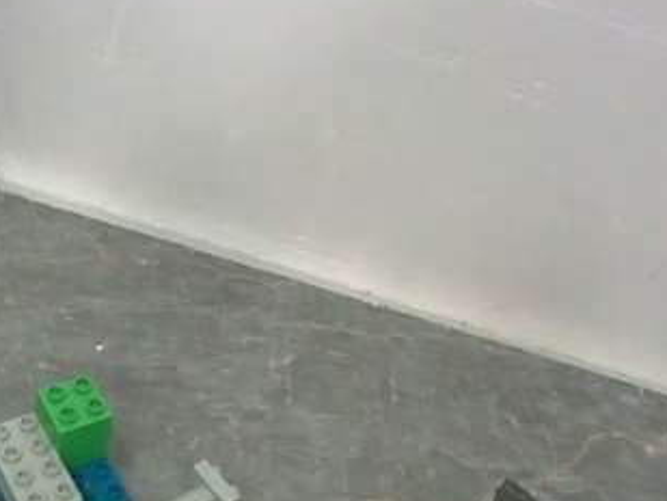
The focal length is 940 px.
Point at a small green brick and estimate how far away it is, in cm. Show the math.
Location: (72, 404)
Edge pixels: (59, 383), (97, 458)
Size in the image = sqrt((97 - 59)^2 + (458 - 383)^2) = 84 px
Actual size ≈ 4.7 cm
Distance = focal length * actual size / size in the image = 940 * 4.7 / 84 = 52.6 cm
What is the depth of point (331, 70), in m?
0.612
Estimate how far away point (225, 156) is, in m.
0.671
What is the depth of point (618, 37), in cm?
56.1
